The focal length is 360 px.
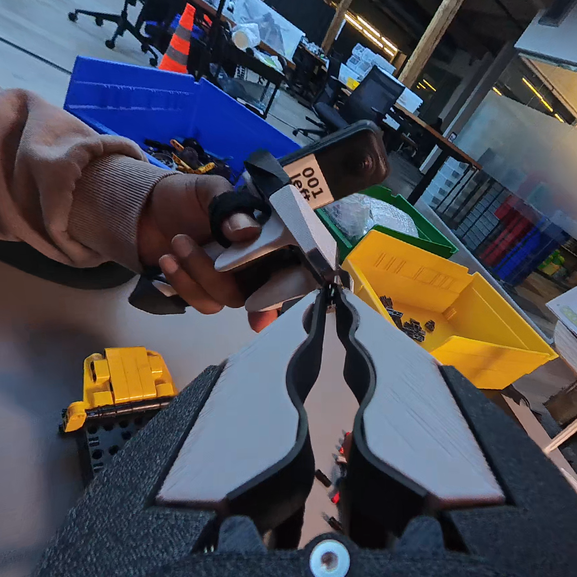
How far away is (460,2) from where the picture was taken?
4795mm

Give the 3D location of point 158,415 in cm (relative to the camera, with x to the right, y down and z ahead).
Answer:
(-2.8, 2.9, 8.2)

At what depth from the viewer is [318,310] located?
0.120 m

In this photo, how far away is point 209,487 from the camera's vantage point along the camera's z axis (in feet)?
0.210

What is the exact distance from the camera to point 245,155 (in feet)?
2.327

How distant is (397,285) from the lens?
0.591 m

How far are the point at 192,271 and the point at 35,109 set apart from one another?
0.534ft

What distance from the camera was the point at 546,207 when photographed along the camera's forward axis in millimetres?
4143

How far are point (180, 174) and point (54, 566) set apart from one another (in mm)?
244

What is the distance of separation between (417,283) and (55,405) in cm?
52.3

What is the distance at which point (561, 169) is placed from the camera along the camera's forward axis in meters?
4.107

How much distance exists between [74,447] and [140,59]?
414.5 centimetres

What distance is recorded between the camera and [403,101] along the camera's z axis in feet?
13.432

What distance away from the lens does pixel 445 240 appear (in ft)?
2.407

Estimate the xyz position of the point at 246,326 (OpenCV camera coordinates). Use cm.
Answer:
(-4.0, 4.4, 38.5)

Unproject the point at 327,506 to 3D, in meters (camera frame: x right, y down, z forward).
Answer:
(0.031, 0.170, 0.258)
